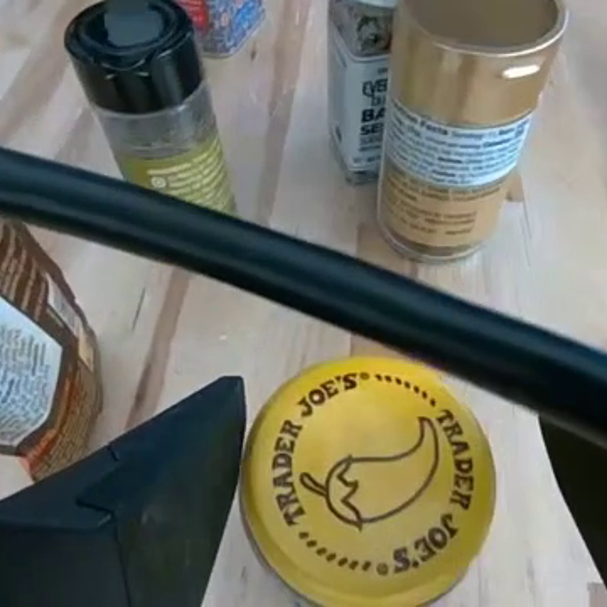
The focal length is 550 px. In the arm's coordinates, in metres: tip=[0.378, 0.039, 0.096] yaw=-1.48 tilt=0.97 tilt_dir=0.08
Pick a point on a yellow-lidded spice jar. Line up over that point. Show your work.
Yellow-lidded spice jar: at (368, 478)
Where the gripper would land: (396, 399)
Gap right in the image ≈ -0.006 m
Gap up in the image ≈ -0.017 m
Image right, in the arm's axes = (cos(yaw), sin(yaw)) = (cos(-1.48), sin(-1.48)) = (0.091, -0.996)
Image up, in the arm's axes = (-sin(yaw), cos(yaw)) = (0.996, 0.091)
Move = gap right · image right + gap up · image up = -0.006 · (0.091, -0.996) + (-0.017) · (0.996, 0.091) = (-0.017, 0.004) m
Goal = tip + move = (0.378, 0.039) + (-0.017, 0.004) = (0.361, 0.043) m
Distance to move = √((-0.017)² + 0.004²) = 0.017 m
Lined up to begin with (within 0.02 m)? 0.017 < 0.02, so yes
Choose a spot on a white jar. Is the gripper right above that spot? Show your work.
White jar: at (359, 85)
Where the gripper would land: (396, 399)
Gap right in the image ≈ -0.004 m
Gap up in the image ≈ 0.170 m
Image right, in the arm's axes = (cos(yaw), sin(yaw)) = (cos(-1.48), sin(-1.48)) = (0.091, -0.996)
Image up, in the arm's axes = (-sin(yaw), cos(yaw)) = (0.996, 0.091)
Move = gap right · image right + gap up · image up = -0.004 · (0.091, -0.996) + 0.170 · (0.996, 0.091) = (0.169, 0.019) m
Goal = tip + move = (0.378, 0.039) + (0.169, 0.019) = (0.547, 0.058) m
Distance to move = √(0.169² + 0.019²) = 0.170 m
Lined up (within 0.02 m)? 0.170 ≥ 0.02, so no
